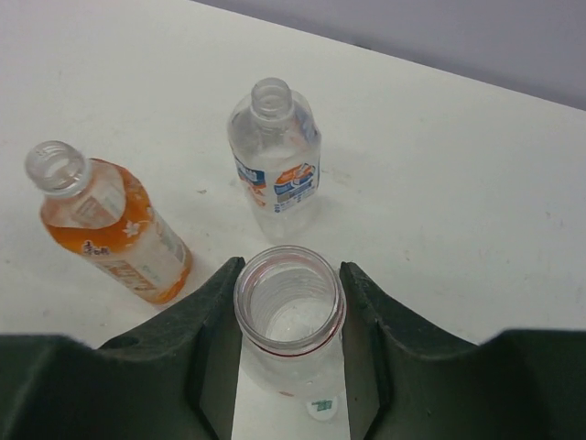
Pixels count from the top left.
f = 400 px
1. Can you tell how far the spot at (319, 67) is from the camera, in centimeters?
52.9 centimeters
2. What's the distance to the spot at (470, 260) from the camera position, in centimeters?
41.7 centimeters
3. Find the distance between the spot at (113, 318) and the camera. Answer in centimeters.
39.6 centimeters
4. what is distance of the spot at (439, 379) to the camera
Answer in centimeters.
4.4 centimeters
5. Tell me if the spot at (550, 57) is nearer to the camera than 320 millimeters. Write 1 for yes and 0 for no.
0
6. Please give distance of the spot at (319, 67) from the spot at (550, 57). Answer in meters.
0.279 meters
